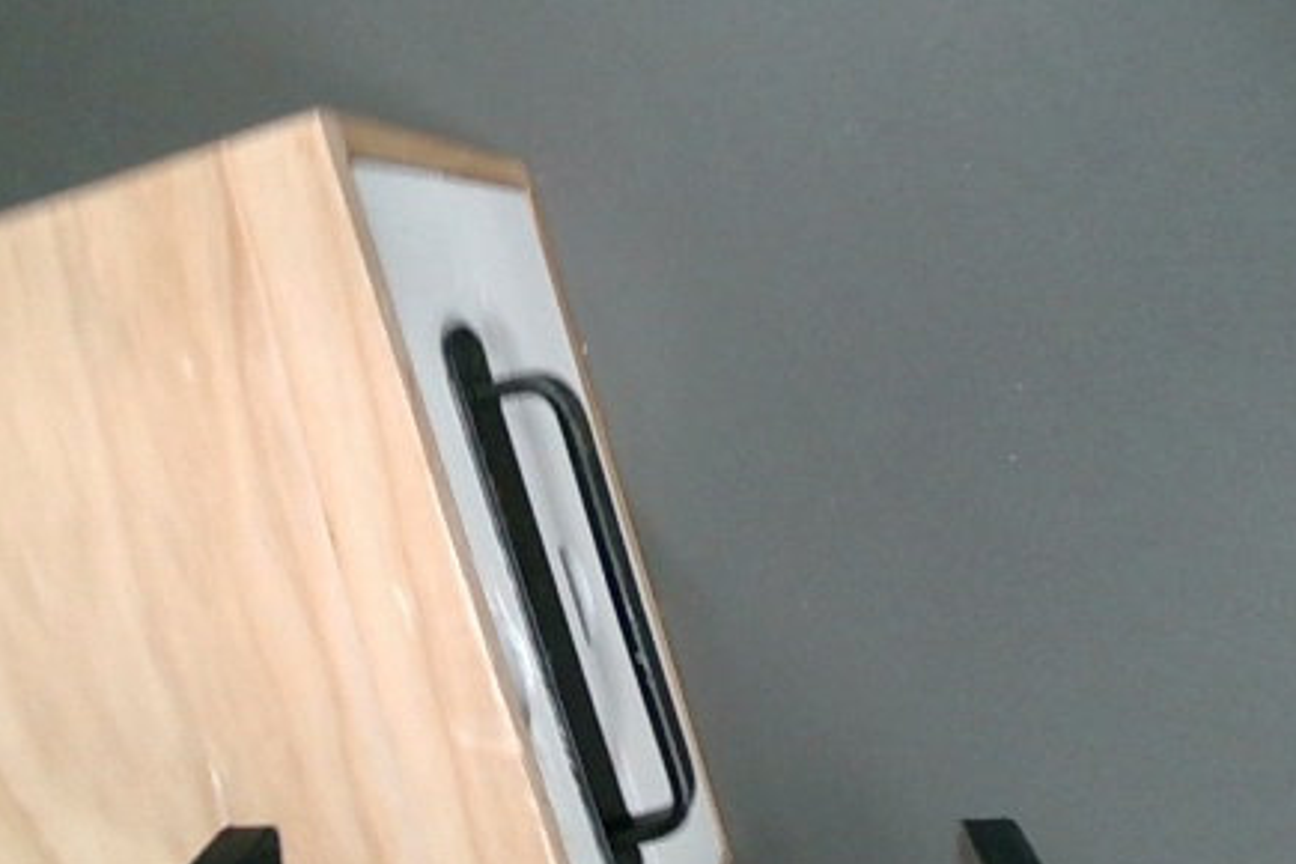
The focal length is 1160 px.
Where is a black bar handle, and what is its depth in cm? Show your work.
Pixel: (624, 829)
Edge pixels: (531, 616), (639, 582)
Apparent span = sqrt((639 - 531)^2 + (616 - 582)^2) = 113 px
True span: about 3.9 cm
Distance from the camera = focal length * true span / apparent span = 1160 * 3.9 / 113 = 40.0 cm
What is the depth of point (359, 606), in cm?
34.0
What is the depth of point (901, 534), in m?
0.531
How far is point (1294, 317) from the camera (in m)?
0.491
